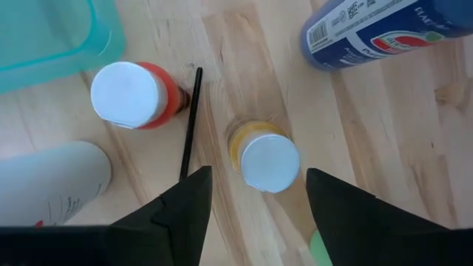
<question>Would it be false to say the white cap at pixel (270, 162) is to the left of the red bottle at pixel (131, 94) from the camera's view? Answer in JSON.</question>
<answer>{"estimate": "yes"}</answer>
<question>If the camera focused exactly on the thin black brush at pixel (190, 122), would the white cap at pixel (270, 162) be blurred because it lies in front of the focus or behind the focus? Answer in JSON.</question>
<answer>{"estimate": "in front of the focus"}</answer>
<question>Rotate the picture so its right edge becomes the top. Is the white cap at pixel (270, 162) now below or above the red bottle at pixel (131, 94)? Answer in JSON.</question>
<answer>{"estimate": "above"}</answer>
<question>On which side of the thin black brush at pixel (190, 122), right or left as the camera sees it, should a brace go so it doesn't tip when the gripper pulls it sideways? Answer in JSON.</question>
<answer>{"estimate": "right"}</answer>
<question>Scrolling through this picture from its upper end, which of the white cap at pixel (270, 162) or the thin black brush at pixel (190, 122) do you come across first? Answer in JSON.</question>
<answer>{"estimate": "the thin black brush"}</answer>
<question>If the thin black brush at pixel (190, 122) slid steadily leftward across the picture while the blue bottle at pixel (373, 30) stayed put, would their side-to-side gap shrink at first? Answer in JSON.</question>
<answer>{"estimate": "no"}</answer>
